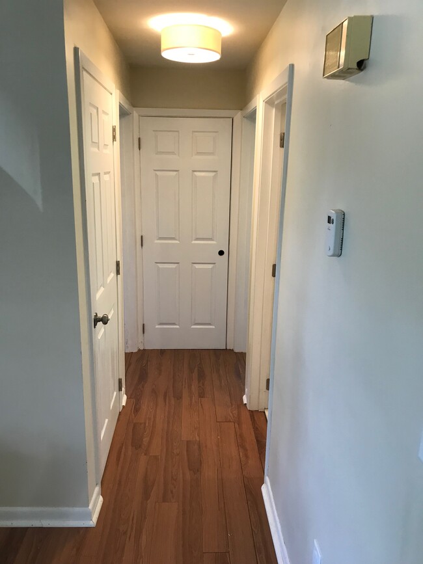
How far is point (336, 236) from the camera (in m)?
1.177
